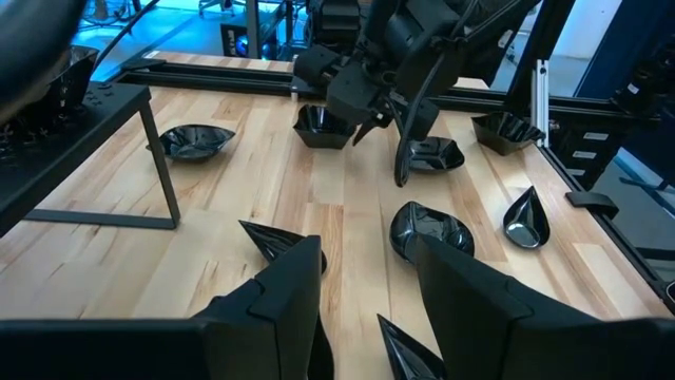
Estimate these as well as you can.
If I'm looking through this camera, how far away is the point at (151,146) in centimeters? Reply in plain English. -> 29.9 centimeters, roughly.
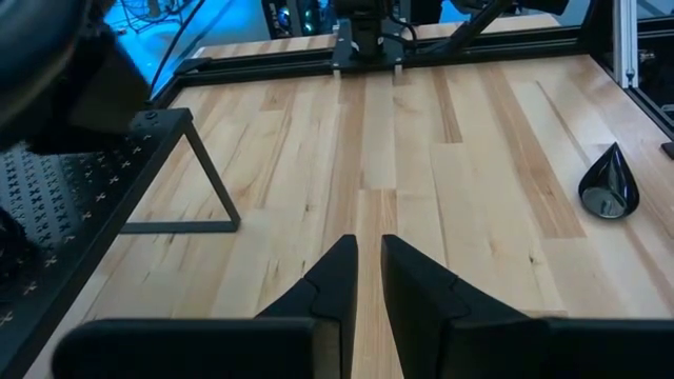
If I'm looking through this camera, how far away is the point at (451,204) in centimeters? Reply in plain English. -> 36.9 centimeters, roughly.
